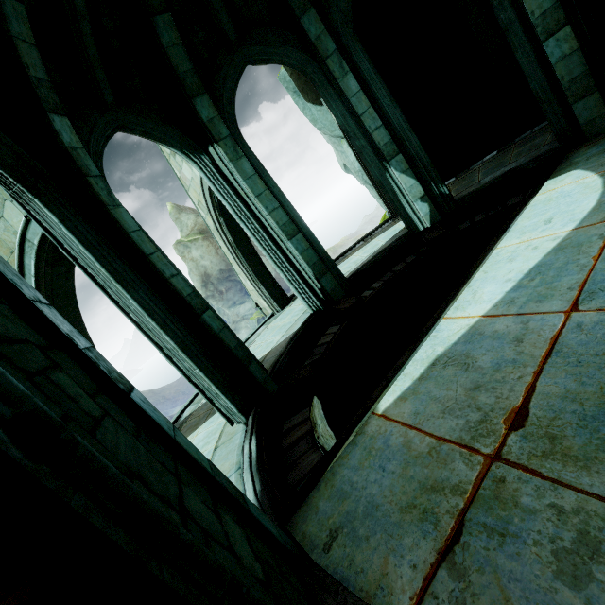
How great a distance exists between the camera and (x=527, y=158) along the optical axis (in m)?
7.02

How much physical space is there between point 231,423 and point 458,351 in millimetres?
3987

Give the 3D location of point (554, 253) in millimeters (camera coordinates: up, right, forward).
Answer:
(582, 3009, 3613)

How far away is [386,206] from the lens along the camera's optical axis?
1133 centimetres

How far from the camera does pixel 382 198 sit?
36.7 ft

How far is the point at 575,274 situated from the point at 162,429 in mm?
4046

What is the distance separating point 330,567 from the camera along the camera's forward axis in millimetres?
2283

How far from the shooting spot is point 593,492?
168 cm

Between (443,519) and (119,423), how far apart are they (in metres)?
2.14

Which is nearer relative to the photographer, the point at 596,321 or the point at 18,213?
the point at 596,321

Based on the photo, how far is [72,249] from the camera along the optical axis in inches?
177

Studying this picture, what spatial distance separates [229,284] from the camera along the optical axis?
5128 centimetres

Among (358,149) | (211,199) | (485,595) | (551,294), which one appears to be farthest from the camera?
(211,199)

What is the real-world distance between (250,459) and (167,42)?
7.42m

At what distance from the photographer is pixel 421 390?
10.5ft

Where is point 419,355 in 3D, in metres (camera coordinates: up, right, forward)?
(-0.65, 1.43, 3.69)

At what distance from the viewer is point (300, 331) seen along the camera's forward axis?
7430 mm

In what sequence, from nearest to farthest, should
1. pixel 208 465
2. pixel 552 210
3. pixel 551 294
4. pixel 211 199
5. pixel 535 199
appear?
pixel 208 465 → pixel 551 294 → pixel 552 210 → pixel 535 199 → pixel 211 199

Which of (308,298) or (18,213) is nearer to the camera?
(18,213)

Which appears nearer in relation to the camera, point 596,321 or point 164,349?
point 596,321

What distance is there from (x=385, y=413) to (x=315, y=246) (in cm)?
520

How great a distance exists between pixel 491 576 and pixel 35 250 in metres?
6.43

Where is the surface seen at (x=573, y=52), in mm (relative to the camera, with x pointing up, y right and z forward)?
(4210, 4560, 5094)
